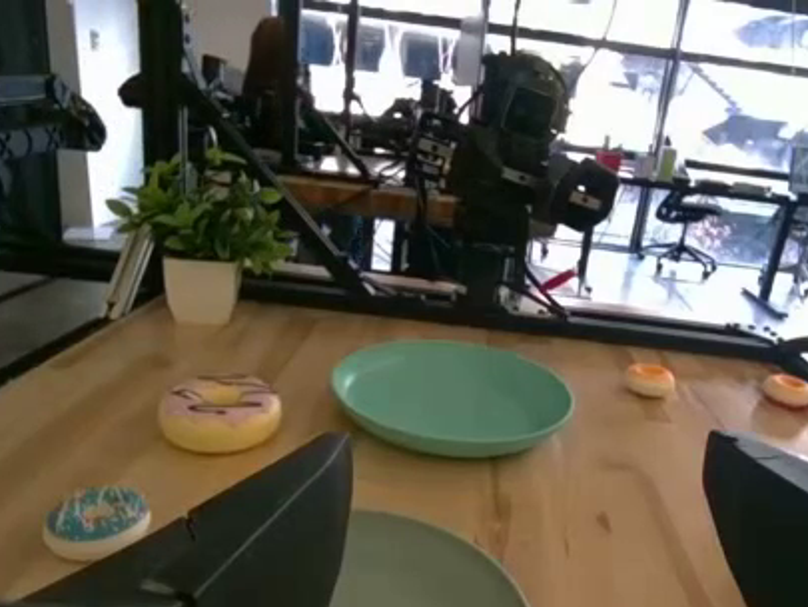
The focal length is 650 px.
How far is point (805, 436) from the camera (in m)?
0.589
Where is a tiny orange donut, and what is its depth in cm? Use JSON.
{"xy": [789, 390], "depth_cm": 64.7}
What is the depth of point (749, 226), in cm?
442.1
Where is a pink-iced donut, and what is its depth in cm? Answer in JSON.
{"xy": [220, 410], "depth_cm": 43.6}
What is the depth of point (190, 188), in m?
0.634
